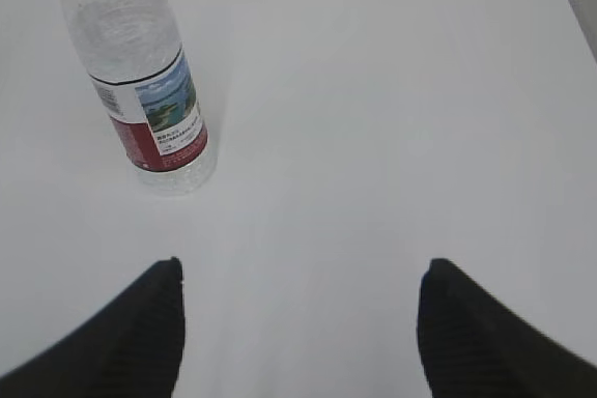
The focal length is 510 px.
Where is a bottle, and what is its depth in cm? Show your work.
Position in the image: (117, 12)
Edges: (92, 80), (182, 43)
Apparent span = sqrt((182 - 92)**2 + (80 - 43)**2) = 97 px
Real span ~ 5.9 cm
Depth = focal length * real span / apparent span = 510 * 5.9 / 97 = 31.0 cm
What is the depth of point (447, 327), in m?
0.101
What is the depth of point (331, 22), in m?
0.537
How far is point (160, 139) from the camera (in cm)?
35.1
